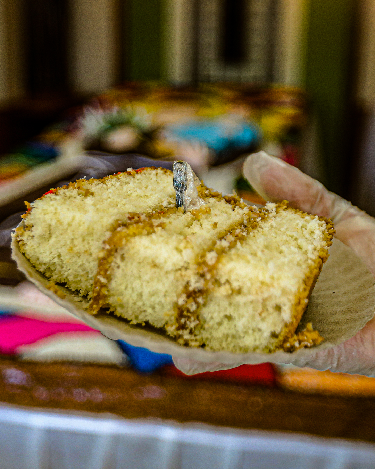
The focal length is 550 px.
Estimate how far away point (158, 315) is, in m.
0.211
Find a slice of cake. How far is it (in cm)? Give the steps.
Location: (180, 259)
Endpoints: (21, 224), (311, 289)
Size in pixels = √((311 - 21)² + (289 - 224)²) = 297 px
Actual size ≈ 11.5 cm
Depth = focal length × actual size / size in pixels = 550 × 11.5 / 297 = 21.3 cm
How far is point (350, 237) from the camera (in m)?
0.294
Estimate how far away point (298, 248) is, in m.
0.220
